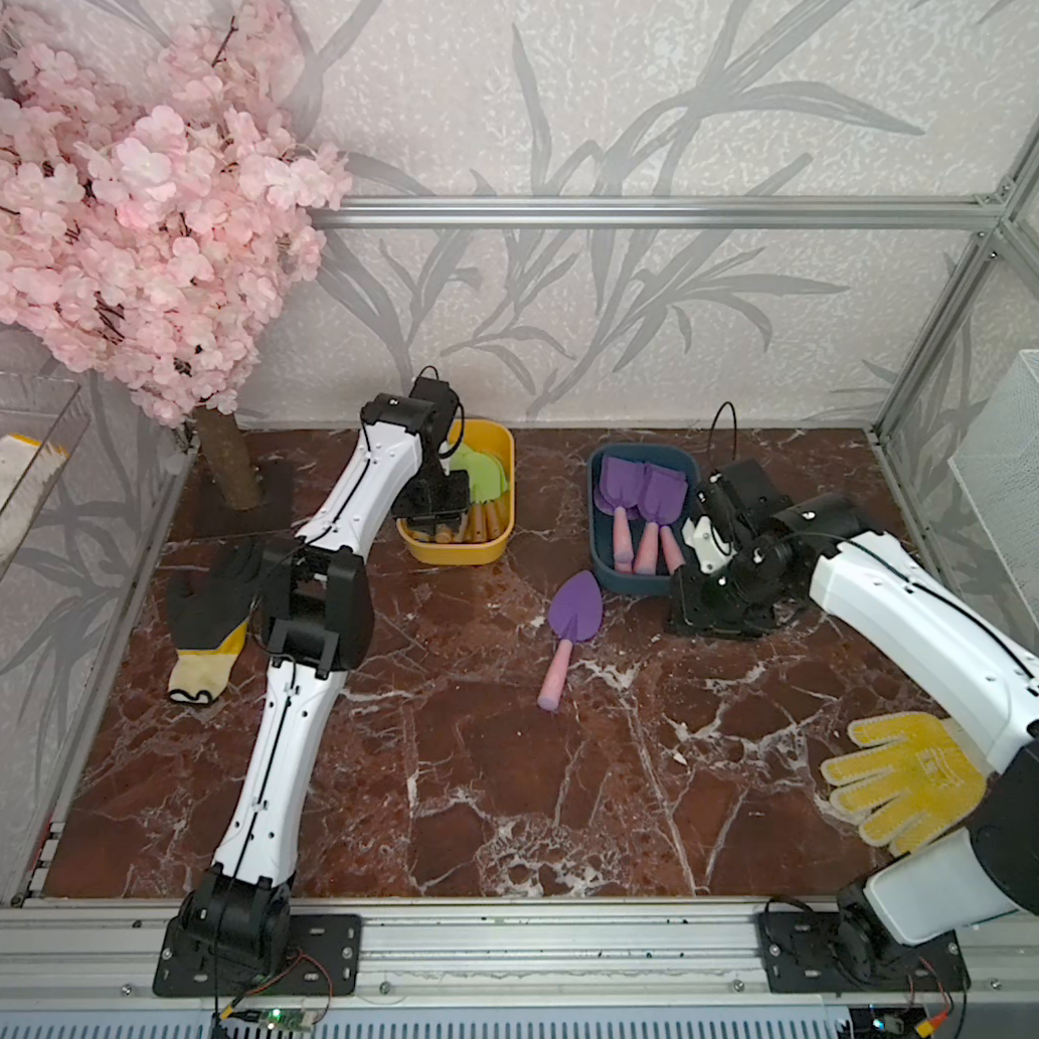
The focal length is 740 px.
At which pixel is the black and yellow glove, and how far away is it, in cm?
(198, 570), 105.7 cm
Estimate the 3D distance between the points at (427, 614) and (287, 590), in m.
0.354
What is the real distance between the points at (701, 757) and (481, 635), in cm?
31.4
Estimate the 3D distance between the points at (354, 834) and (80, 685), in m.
0.448
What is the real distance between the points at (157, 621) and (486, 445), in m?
0.533
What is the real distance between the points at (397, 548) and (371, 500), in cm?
35.5
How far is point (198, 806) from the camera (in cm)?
85.1
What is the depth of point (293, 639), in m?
0.697
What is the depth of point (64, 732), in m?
0.956
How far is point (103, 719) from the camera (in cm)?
92.2
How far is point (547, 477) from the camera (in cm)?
117.2
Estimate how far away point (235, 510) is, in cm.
112.0
